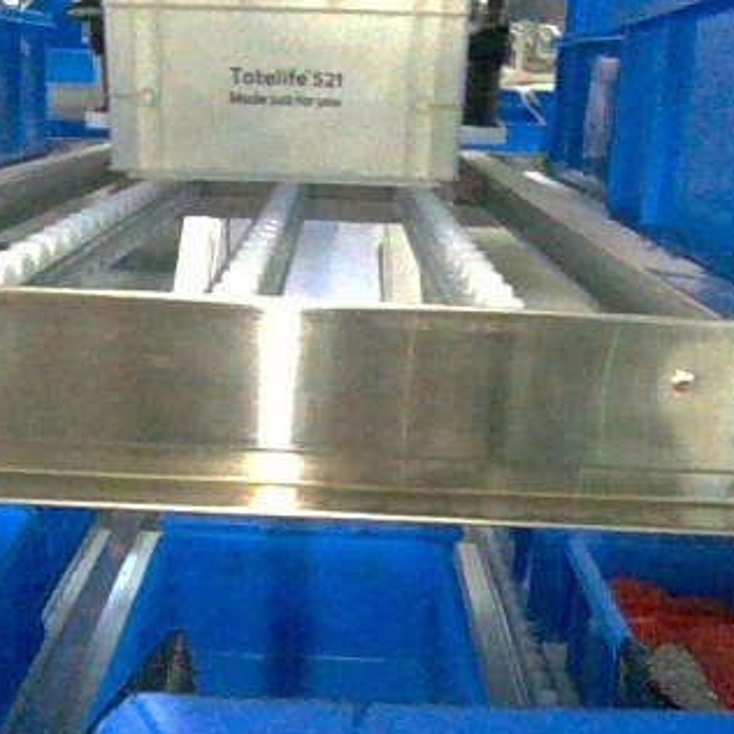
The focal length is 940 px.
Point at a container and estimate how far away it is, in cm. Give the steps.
Location: (254, 68)
Edges: (107, 63), (462, 74)
Apparent size = sqrt((462 - 107)**2 + (74 - 63)**2) = 355 px
Actual size ~ 37.4 cm
Depth = focal length * actual size / apparent size = 940 * 37.4 / 355 = 99.0 cm
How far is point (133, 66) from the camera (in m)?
0.981
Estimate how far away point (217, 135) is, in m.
1.007
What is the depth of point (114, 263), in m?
0.790
